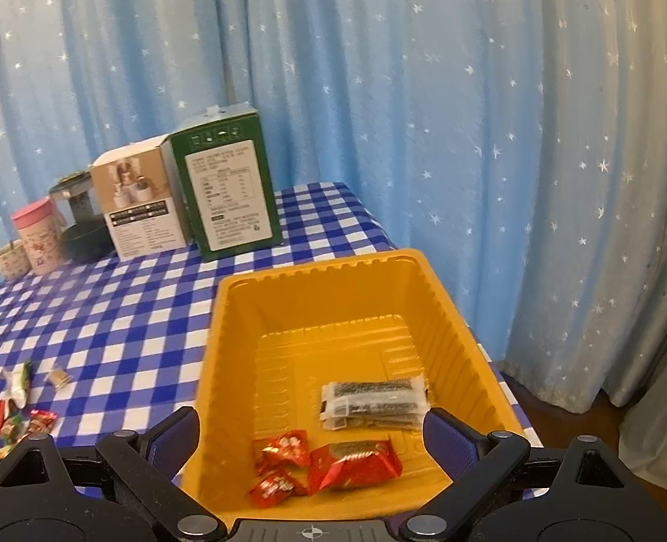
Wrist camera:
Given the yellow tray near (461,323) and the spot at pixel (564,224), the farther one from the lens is the spot at pixel (564,224).
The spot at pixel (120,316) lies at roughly 46.9 centimeters from the camera.
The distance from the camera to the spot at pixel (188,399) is 34.3 centimeters.
